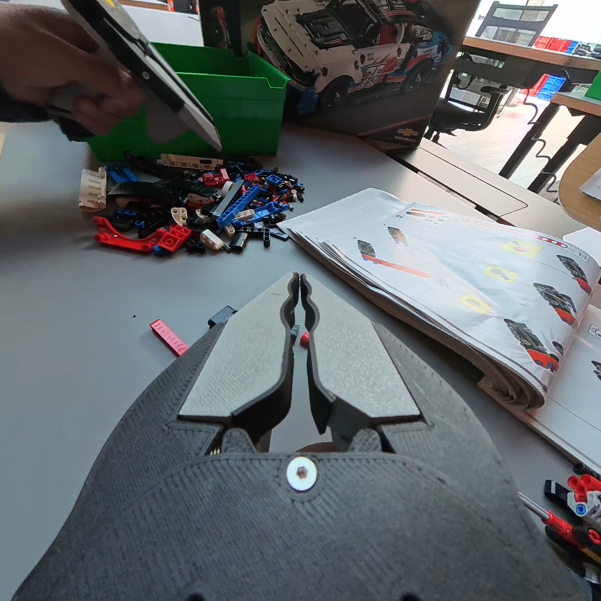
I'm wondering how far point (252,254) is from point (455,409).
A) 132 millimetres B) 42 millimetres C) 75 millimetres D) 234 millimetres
D) 234 millimetres
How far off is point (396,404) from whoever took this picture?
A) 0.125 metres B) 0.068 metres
B) 0.068 metres
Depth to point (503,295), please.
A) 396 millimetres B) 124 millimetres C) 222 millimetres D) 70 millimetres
C) 222 millimetres
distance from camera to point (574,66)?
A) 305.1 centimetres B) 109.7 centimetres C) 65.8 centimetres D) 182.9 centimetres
B) 109.7 centimetres
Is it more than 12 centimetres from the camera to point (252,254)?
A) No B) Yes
B) Yes
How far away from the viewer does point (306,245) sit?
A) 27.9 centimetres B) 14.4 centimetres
A) 27.9 centimetres
